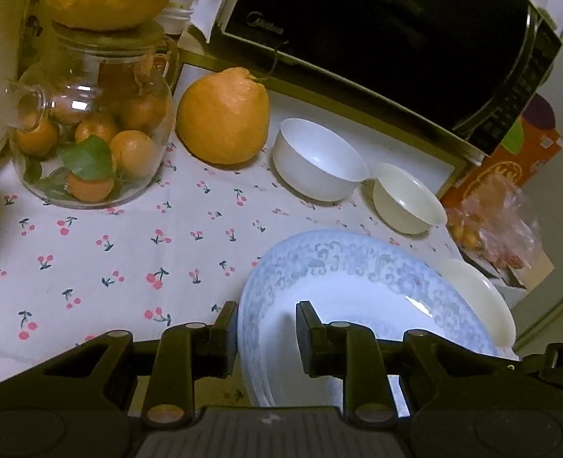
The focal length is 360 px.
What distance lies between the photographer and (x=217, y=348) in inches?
3.90

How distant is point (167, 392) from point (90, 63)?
0.197 metres

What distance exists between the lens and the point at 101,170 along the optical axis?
209mm

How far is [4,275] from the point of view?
15.9 centimetres

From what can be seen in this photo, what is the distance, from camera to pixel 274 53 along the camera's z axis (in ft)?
1.030

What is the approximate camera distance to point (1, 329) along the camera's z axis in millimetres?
139

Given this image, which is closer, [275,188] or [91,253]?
[91,253]

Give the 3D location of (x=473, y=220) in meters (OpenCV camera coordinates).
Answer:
(0.392, -0.018, 0.648)

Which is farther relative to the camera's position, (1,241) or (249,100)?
(249,100)

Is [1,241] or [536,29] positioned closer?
[1,241]

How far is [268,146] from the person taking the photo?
41.0cm

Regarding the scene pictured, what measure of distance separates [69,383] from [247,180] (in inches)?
11.48

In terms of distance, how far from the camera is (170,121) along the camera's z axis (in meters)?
0.272

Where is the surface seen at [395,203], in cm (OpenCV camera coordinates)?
(12.5, -2.8, 37.4)

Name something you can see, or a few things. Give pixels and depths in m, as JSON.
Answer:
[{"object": "black microwave", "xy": [376, 14], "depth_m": 0.295}]

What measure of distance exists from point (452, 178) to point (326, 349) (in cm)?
53.9

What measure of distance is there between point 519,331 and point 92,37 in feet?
3.084

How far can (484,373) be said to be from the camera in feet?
0.237
